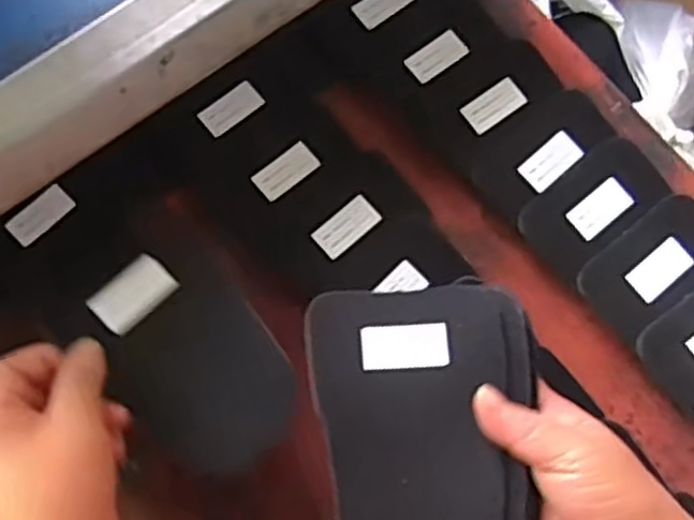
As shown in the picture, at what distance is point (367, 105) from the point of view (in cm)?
50.7

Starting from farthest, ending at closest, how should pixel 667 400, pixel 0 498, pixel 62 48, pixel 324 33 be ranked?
1. pixel 324 33
2. pixel 667 400
3. pixel 62 48
4. pixel 0 498

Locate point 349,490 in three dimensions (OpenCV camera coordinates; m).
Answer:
(0.001, 0.109, 0.372)

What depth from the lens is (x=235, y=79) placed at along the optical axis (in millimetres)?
514

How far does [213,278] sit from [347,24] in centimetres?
21.3

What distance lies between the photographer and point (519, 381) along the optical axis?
382mm

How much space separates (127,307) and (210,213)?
9.3 centimetres

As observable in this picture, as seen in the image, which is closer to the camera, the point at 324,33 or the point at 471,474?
the point at 471,474

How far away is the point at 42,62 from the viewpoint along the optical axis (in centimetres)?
37.9

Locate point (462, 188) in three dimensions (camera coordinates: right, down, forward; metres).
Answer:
(0.073, -0.045, 0.496)

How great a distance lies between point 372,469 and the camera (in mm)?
374

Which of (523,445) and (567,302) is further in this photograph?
(567,302)

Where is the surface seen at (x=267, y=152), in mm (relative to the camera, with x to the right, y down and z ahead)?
(-50, -68, 497)

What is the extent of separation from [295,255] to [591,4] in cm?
73.4

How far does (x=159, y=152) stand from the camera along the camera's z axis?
491 millimetres

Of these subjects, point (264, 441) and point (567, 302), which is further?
point (567, 302)

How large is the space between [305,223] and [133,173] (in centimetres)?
11.0

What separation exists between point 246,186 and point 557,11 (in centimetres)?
71.4

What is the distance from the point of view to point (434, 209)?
493mm

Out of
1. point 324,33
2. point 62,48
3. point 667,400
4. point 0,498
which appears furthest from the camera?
point 324,33

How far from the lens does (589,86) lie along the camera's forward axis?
52.6 cm

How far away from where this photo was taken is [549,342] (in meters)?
0.48

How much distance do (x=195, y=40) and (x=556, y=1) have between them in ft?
2.61
